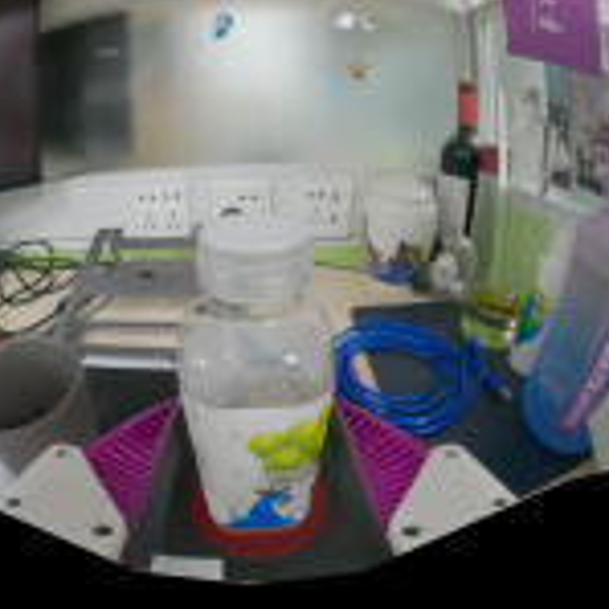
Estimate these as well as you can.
| camera depth of the grey cup at (x=22, y=406) | 176 millimetres. |
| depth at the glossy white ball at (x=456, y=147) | Not in view. |
